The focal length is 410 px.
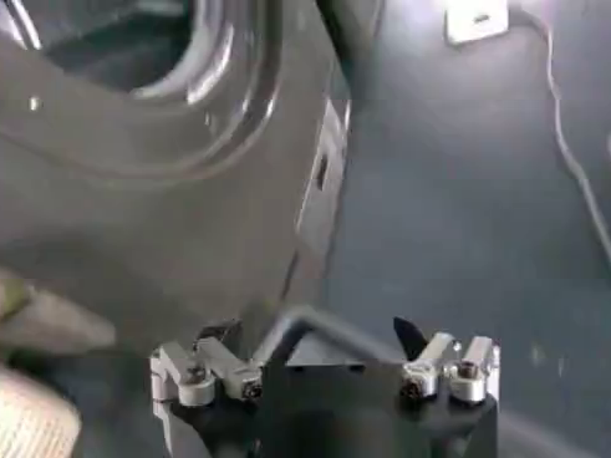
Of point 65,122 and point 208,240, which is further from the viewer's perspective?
point 208,240

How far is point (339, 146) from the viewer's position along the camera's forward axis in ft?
2.516

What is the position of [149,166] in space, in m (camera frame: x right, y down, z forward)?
(-0.159, -0.064, 0.419)

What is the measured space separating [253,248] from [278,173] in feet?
0.386

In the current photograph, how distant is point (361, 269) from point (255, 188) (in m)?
0.246

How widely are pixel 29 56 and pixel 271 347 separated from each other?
1.078 feet

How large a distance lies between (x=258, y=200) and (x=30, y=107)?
0.285 metres

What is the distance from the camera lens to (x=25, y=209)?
326 millimetres

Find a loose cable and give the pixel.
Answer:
(583, 188)

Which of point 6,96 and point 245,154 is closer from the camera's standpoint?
point 6,96

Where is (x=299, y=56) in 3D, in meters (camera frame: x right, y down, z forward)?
(-0.010, -0.263, 0.629)

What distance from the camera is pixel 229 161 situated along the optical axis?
0.507 meters

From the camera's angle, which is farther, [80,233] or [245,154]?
[245,154]

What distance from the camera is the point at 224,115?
1.679 feet

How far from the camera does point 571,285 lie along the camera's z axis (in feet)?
1.780

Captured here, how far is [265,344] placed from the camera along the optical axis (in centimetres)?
42.2

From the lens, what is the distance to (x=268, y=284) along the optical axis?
1.889 ft

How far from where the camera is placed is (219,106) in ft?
1.669
